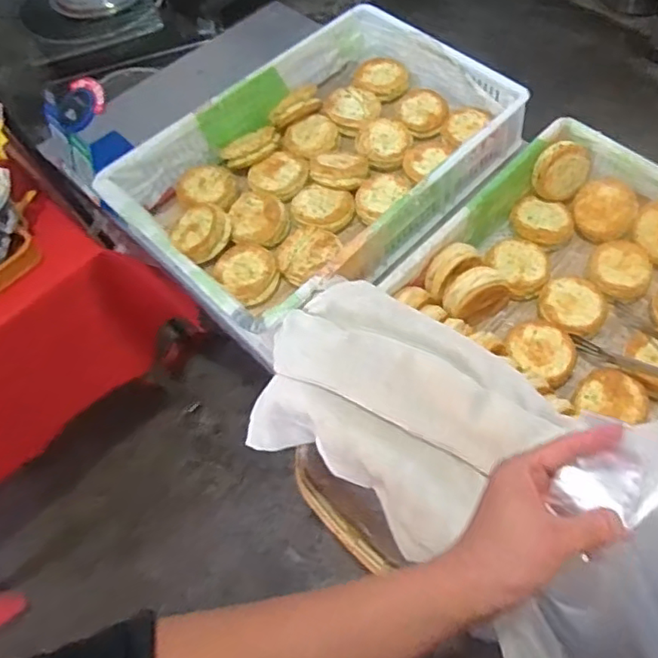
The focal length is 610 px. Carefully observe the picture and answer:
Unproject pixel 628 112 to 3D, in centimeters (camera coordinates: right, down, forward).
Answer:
(106.4, -76.7, 190.1)

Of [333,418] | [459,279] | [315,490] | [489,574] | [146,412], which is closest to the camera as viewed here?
[489,574]

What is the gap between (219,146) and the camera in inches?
43.69

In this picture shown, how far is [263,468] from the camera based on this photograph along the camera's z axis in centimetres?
168.9

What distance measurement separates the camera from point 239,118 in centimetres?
109.7

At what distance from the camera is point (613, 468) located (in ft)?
1.439

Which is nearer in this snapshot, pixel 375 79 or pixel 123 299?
pixel 375 79

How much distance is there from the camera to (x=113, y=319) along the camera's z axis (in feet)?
4.325

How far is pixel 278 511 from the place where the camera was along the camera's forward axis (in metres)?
1.666

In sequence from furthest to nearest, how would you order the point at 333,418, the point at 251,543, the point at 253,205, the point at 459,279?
the point at 251,543
the point at 253,205
the point at 459,279
the point at 333,418

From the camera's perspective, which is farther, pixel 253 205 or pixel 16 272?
pixel 16 272

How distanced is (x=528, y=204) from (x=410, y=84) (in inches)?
15.41

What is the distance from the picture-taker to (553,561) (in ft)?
1.317

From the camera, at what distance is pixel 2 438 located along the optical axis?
4.261ft

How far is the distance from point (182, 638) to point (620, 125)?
208.3 centimetres

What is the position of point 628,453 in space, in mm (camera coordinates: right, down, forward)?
(230, 94, 439)

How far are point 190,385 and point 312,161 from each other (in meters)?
1.037

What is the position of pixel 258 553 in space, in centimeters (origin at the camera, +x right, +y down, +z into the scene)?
(-14.7, 54.7, 166.7)

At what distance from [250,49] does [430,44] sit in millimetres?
538

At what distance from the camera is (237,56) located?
1399 millimetres

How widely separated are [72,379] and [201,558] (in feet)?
1.965

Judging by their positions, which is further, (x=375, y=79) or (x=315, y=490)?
(x=315, y=490)

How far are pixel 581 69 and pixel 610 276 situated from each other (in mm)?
1405
